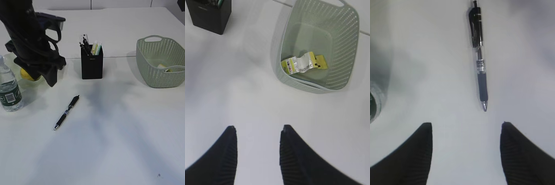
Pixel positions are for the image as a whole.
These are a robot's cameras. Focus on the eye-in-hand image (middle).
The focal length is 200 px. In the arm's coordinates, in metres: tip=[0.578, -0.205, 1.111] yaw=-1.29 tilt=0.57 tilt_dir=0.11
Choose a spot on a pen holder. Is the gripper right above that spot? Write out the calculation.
Pen holder: pixel (208, 14)
Spot straight below the gripper: (238, 120)
Gap right in the image ~ -0.066 m
Gap up in the image ~ 0.220 m
Image right, in the arm's axes = (cos(yaw), sin(yaw)) = (cos(-1.29), sin(-1.29)) = (0.277, -0.961)
Image up, in the arm's axes = (-sin(yaw), cos(yaw)) = (0.961, 0.277)
Move = gap right * image right + gap up * image up = -0.066 * (0.277, -0.961) + 0.220 * (0.961, 0.277) = (0.193, 0.124) m
Target = tip + move = (0.578, -0.205) + (0.193, 0.124) = (0.771, -0.081) m
Distance to move = sqrt(0.193**2 + 0.124**2) = 0.229 m
Lined up (within 0.02 m)? 0.229 >= 0.02, so no
